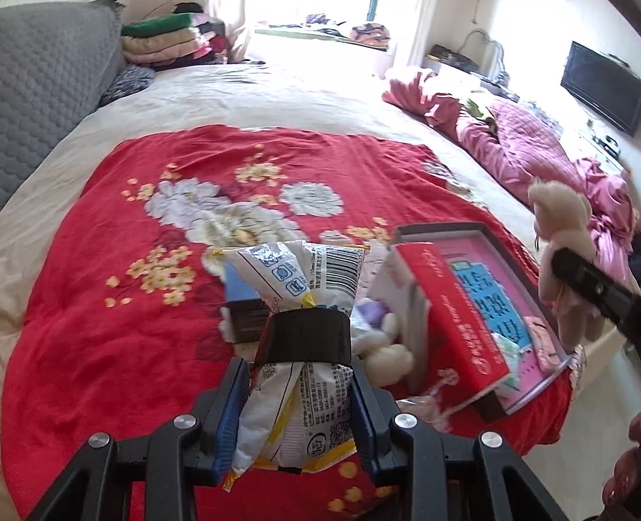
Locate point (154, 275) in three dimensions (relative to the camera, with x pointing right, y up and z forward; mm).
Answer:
(-206, -15, 326)

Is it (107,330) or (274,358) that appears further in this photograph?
(107,330)

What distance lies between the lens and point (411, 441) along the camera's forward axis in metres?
0.067

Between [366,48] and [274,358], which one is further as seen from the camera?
[366,48]

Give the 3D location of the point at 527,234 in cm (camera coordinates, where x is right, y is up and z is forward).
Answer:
(52.2, 7.9, 60.8)

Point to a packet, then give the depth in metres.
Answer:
[307,414], 0.089 metres

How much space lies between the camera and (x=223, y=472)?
0.063 metres

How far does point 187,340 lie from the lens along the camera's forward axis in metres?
0.283

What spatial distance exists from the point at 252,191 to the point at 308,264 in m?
0.412

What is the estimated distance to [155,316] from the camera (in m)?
0.290

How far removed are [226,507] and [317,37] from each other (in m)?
3.253

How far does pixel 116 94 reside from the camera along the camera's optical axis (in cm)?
90.3

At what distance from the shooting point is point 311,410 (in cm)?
8.9

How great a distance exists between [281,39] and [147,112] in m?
2.206

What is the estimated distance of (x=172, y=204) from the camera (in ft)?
1.443

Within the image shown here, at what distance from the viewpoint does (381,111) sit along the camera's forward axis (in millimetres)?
1038

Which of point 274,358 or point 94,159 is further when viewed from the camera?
point 94,159

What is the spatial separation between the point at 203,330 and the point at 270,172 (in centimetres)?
35.0
